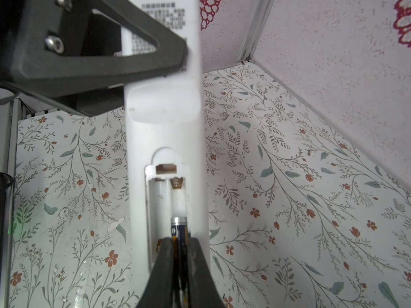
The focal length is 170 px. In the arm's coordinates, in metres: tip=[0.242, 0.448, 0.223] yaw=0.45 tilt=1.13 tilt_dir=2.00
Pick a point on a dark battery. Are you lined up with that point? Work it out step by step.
Dark battery: at (178, 226)
Spot straight below the gripper: (174, 277)
Gap right in the picture: about -0.001 m
Gap up in the picture: about 0.008 m
Picture right, in the arm's axes = (cos(yaw), sin(yaw)) = (cos(0.45), sin(0.45)) = (0.900, 0.435)
Picture up, in the arm's axes = (-sin(yaw), cos(yaw)) = (-0.435, 0.900)
Move = gap right * picture right + gap up * picture up = -0.001 * (0.900, 0.435) + 0.008 * (-0.435, 0.900) = (-0.004, 0.007) m
Target = tip + move = (0.242, 0.448) + (-0.004, 0.007) = (0.238, 0.455) m
Distance to move = sqrt((-0.004)^2 + 0.007^2) = 0.008 m
Lined up (within 0.02 m)? 0.008 < 0.02, so yes
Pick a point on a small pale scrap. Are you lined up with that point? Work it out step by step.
Small pale scrap: at (114, 225)
Spot straight below the gripper: (174, 277)
Gap right in the picture: about -0.101 m
Gap up in the picture: about 0.068 m
Picture right, in the arm's axes = (cos(yaw), sin(yaw)) = (cos(0.45), sin(0.45)) = (0.900, 0.435)
Picture up, in the arm's axes = (-sin(yaw), cos(yaw)) = (-0.435, 0.900)
Move = gap right * picture right + gap up * picture up = -0.101 * (0.900, 0.435) + 0.068 * (-0.435, 0.900) = (-0.120, 0.017) m
Target = tip + move = (0.242, 0.448) + (-0.120, 0.017) = (0.122, 0.465) m
Distance to move = sqrt((-0.120)^2 + 0.017^2) = 0.121 m
Lined up (within 0.02 m)? 0.121 >= 0.02, so no
